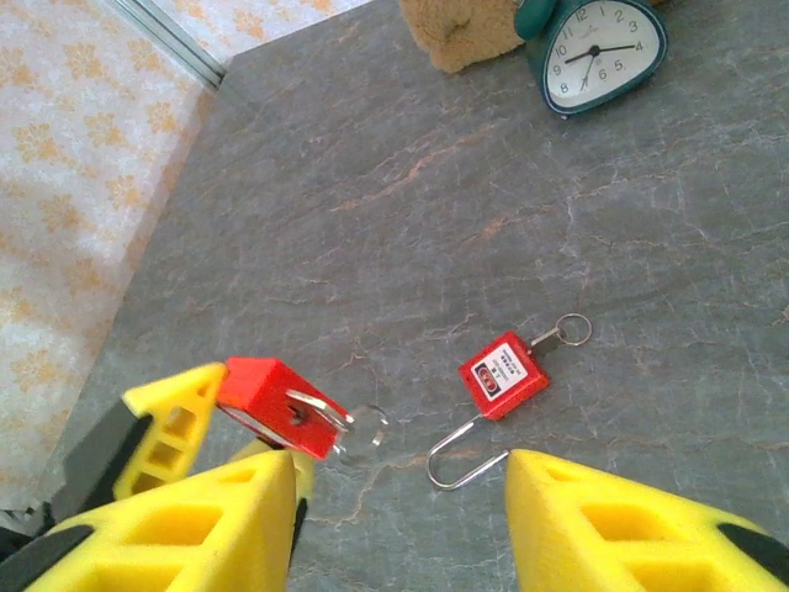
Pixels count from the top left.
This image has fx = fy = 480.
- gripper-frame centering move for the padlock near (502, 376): 0.064 m to the right and 0.108 m down.
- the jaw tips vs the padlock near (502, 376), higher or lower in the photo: Lower.
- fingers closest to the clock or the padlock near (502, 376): The padlock.
